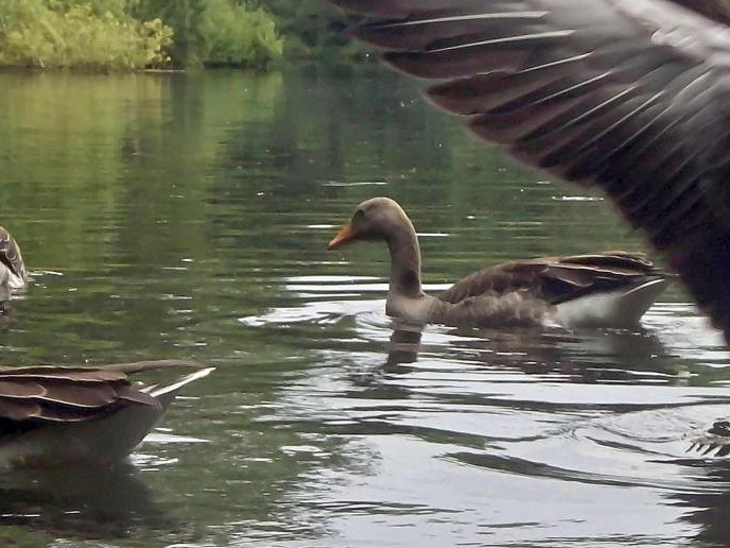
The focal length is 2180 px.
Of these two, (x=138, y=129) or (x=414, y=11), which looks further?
(x=138, y=129)

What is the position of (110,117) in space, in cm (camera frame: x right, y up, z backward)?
(-399, 246, -3409)

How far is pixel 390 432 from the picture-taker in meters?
7.70

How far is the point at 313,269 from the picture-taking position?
13528 millimetres

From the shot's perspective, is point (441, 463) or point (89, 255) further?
point (89, 255)

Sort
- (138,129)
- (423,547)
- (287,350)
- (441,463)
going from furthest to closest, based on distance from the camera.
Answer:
(138,129) → (287,350) → (441,463) → (423,547)

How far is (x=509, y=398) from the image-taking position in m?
8.58

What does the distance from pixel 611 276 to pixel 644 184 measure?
4.71m

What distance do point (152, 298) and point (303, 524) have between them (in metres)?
5.50

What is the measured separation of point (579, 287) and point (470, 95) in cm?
493

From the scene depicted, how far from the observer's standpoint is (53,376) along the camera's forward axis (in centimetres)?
686

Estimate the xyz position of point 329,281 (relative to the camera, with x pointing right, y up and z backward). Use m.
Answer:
(-0.21, -0.05, -12.94)

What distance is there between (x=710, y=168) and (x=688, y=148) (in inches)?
3.5

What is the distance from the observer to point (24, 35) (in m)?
53.8

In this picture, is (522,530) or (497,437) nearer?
(522,530)

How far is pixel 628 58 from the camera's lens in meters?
6.03

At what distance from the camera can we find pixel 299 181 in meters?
20.9

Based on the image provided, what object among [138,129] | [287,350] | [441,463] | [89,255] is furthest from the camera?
[138,129]

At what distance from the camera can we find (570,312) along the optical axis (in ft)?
35.6

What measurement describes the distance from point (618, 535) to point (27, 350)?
4.26 meters

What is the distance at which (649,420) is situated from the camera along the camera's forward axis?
801 centimetres

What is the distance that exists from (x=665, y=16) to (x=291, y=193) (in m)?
13.3

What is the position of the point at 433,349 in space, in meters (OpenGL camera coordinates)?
(0.32, -0.36, -10.20)
